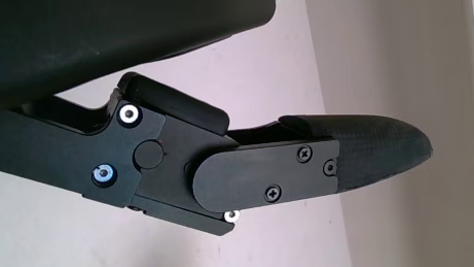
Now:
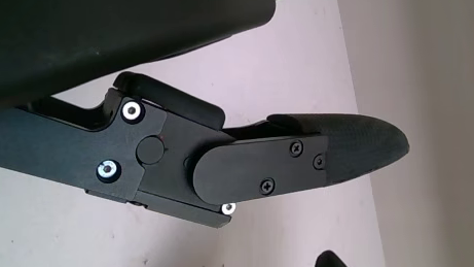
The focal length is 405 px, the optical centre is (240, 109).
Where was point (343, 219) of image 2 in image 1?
[314, 237]
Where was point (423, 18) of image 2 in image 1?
[390, 42]
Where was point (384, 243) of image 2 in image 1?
[354, 257]
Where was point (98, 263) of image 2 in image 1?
out of view
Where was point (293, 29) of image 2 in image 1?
[263, 57]
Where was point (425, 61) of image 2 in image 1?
[392, 83]
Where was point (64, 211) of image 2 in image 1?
[27, 265]
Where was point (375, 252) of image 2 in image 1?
[346, 265]
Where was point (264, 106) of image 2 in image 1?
hidden
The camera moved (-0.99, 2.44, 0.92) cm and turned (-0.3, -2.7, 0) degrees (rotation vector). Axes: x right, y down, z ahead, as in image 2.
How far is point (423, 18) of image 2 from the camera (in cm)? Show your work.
Match in image 1: (390, 42)
Lens distortion: small
Corrected for the turn = (390, 42) rotated by (0.3, 2.7, 0) degrees = (412, 39)
Disparity in y = 39 - 18 = 21 px
Pixels from centre = 39 - 109 = -70 px
Depth = (focal length * move down - pixels from centre * move ahead) / disparity = (405 * 2.44 - (-70) * 0.92) / 21 = (988.2 - (-64.4)) / 21 = 1052.6 / 21 = 50.1 cm
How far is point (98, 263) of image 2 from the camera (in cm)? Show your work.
Match in image 1: out of view, so can't triangulate
Estimated depth: about 18.8 cm
